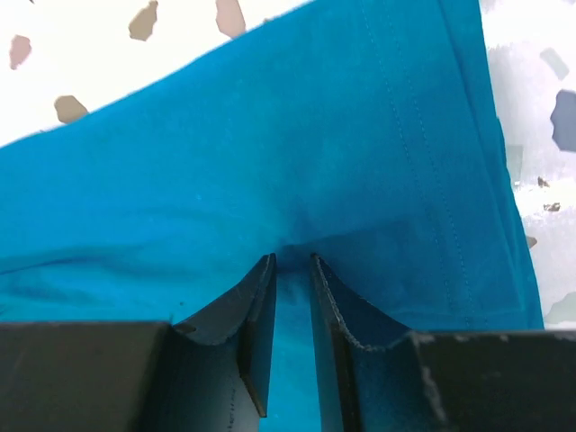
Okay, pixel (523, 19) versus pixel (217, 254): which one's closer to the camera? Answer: pixel (523, 19)
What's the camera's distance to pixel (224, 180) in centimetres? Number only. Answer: 15.3
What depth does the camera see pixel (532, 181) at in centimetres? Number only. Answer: 11.6
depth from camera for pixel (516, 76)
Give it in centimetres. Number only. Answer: 10.8
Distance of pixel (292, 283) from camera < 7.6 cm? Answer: no
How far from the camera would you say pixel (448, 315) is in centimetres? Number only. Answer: 13.9
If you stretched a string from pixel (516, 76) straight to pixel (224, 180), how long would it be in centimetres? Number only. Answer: 11.2
